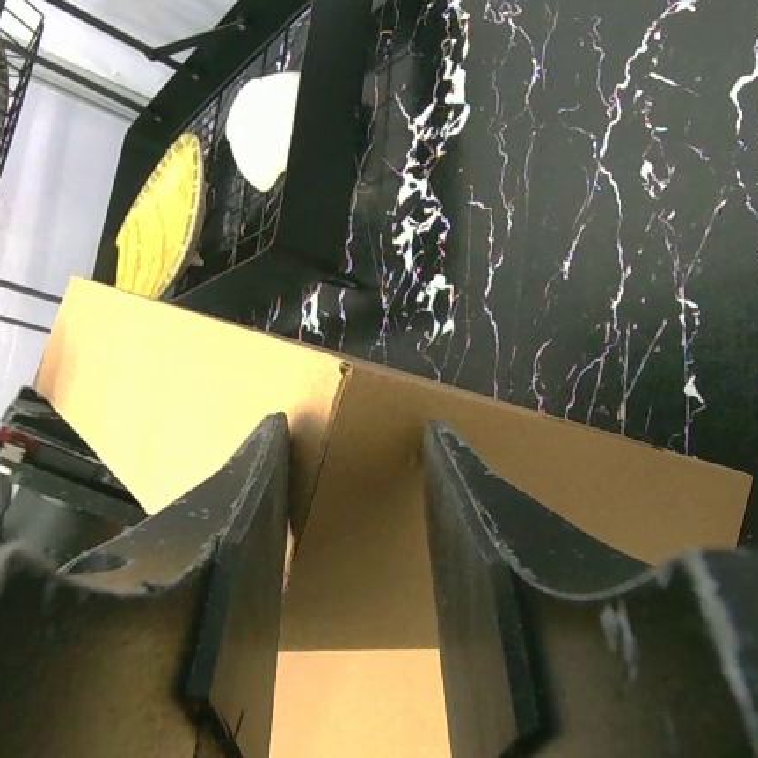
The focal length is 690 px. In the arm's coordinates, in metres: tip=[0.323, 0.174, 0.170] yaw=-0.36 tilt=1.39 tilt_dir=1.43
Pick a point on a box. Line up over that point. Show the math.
Box: at (162, 387)
Where the gripper would land: (359, 433)
Error right in the image ≈ -0.081 m
Error up in the image ≈ 0.031 m
Image right, in the arm's axes = (cos(yaw), sin(yaw)) = (cos(-0.36), sin(-0.36)) = (0.936, -0.352)
Image up, in the arm's axes = (-sin(yaw), cos(yaw)) = (0.352, 0.936)
Move = error right × image right + error up × image up = -0.081 × (0.936, -0.352) + 0.031 × (0.352, 0.936) = (-0.065, 0.058) m
New position = tip + move = (0.323, 0.174) + (-0.065, 0.058) = (0.258, 0.232) m
Distance to move = √((-0.065)² + 0.058²) = 0.087 m
Lined up before moving (within 0.02 m)? 0.087 ≥ 0.02, so no
